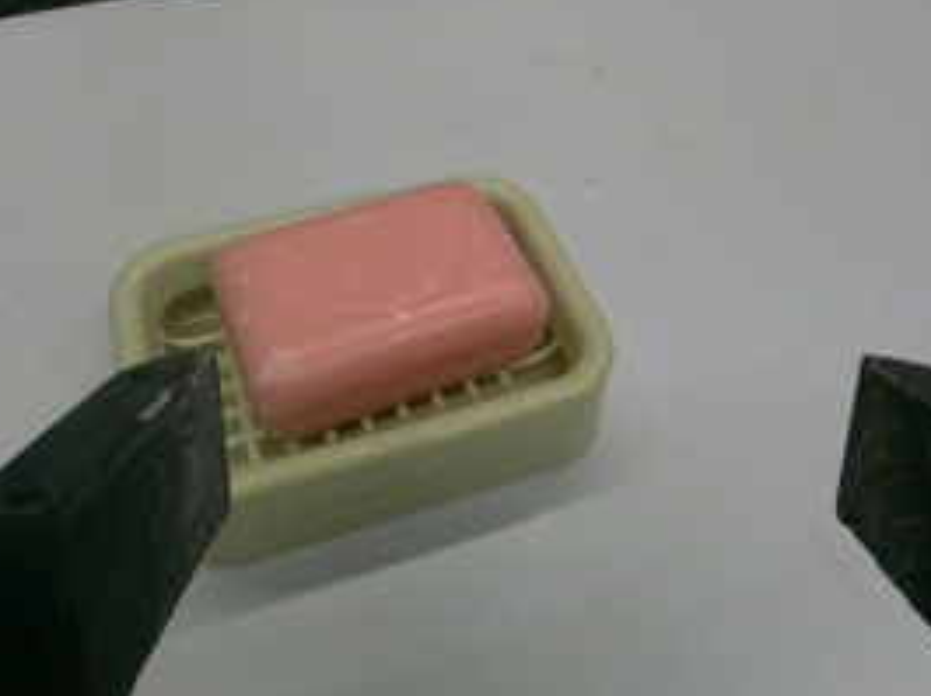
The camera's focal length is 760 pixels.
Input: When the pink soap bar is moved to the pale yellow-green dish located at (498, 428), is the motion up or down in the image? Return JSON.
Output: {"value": "down"}
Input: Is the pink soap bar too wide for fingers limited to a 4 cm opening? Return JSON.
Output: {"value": true}
